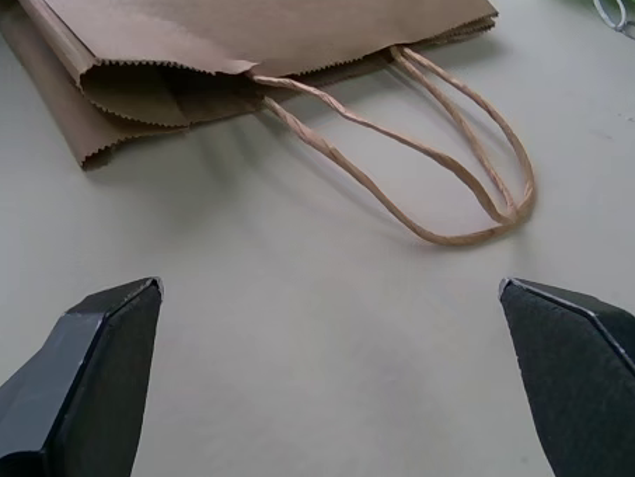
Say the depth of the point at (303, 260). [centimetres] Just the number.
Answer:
16.4
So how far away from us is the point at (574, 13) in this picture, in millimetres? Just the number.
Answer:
279
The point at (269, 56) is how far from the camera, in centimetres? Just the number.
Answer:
21.6
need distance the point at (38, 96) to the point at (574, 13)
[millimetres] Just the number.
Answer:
248
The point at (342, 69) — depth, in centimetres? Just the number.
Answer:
23.3
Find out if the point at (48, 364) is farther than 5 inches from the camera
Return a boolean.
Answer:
False
